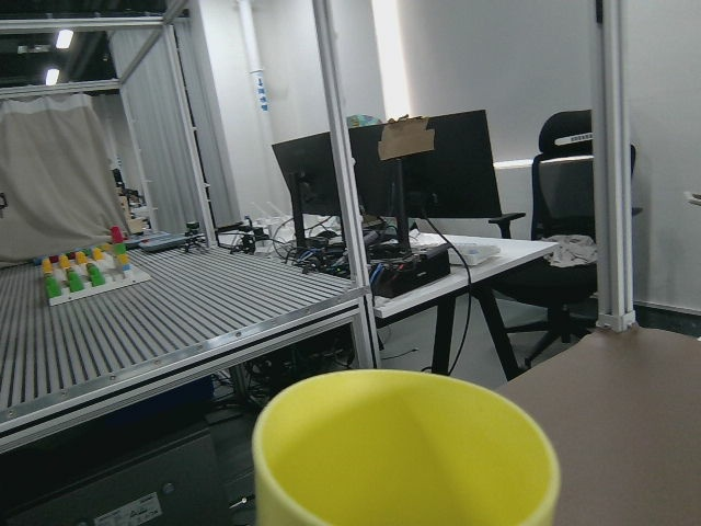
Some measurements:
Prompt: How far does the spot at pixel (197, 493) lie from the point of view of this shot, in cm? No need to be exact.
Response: 130

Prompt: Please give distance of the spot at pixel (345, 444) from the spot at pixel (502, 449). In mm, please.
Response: 46

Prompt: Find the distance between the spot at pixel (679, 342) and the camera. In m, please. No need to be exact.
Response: 0.72

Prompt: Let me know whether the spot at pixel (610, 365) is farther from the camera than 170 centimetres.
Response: nope

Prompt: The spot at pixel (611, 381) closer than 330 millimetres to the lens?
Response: nope

